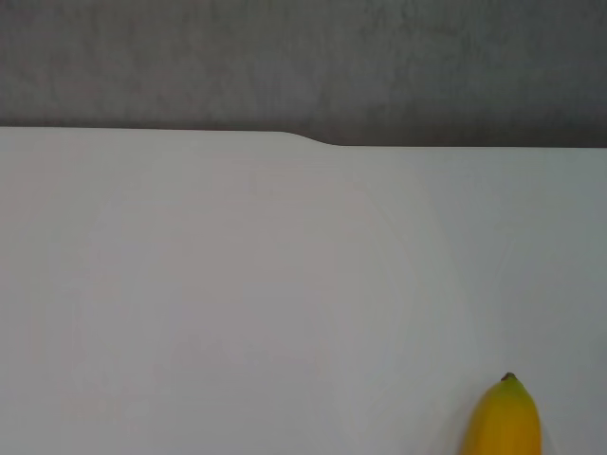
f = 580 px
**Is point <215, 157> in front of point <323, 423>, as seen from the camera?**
nope

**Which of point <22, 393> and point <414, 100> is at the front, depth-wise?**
point <22, 393>

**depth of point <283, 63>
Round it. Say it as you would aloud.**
fifty-two centimetres

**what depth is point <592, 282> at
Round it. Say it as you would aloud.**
forty-two centimetres

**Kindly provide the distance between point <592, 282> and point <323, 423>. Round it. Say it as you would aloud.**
twenty-four centimetres

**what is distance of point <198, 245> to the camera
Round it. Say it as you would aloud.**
forty-two centimetres

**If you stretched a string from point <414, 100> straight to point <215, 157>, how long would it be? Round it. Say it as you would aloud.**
twenty centimetres

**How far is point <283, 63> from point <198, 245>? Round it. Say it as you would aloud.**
twenty centimetres

